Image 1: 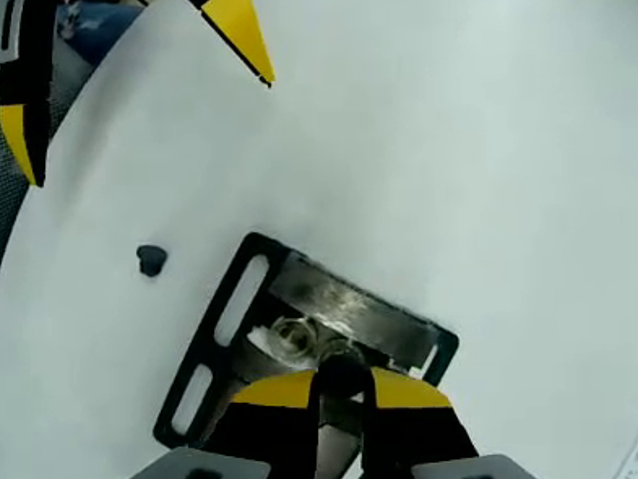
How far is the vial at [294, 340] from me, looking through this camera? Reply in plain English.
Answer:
Approximately 0.143 meters.
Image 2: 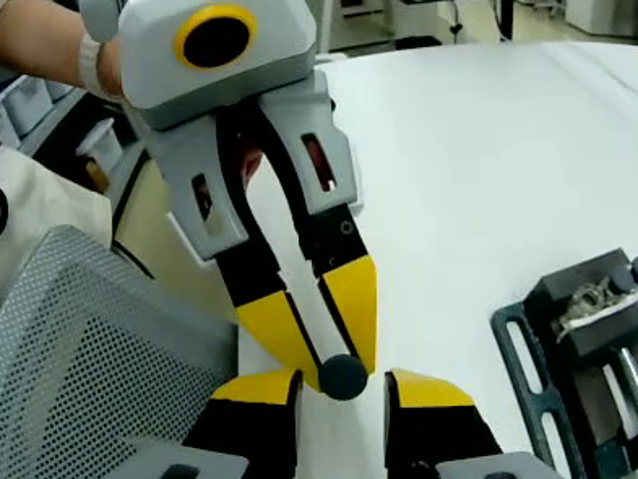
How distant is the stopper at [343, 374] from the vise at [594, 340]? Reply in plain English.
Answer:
I get 0.155 meters.
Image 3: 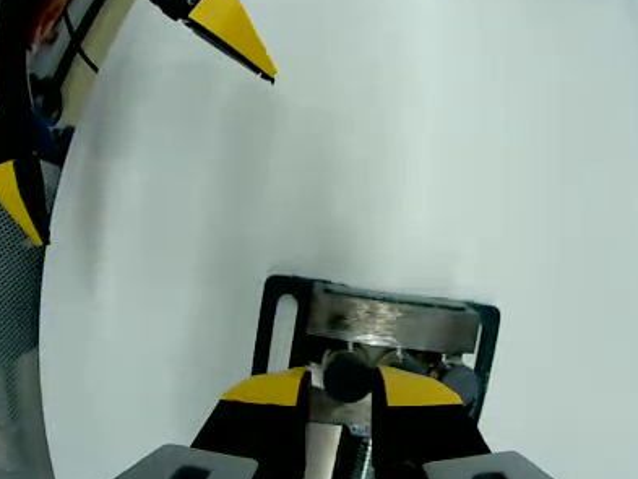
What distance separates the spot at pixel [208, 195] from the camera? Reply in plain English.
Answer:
The camera is 0.200 meters from the spot at pixel [208, 195].
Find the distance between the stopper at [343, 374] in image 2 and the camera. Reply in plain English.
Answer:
Estimated at 0.122 meters.
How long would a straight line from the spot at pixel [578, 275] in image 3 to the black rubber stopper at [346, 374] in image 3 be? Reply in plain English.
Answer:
Close to 0.175 meters.
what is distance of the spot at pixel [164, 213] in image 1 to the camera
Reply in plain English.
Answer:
The camera is 0.195 meters from the spot at pixel [164, 213] in image 1.
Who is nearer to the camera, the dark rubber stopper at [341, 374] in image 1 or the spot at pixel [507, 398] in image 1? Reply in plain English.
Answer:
The nearer one is the dark rubber stopper at [341, 374] in image 1.
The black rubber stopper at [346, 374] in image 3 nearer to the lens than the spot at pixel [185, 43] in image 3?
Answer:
Yes.
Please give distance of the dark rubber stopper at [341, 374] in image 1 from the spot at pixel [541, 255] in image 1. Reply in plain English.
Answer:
Estimated: 0.158 meters.
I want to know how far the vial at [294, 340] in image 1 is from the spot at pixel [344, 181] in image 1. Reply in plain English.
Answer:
Around 0.097 meters, point to point.
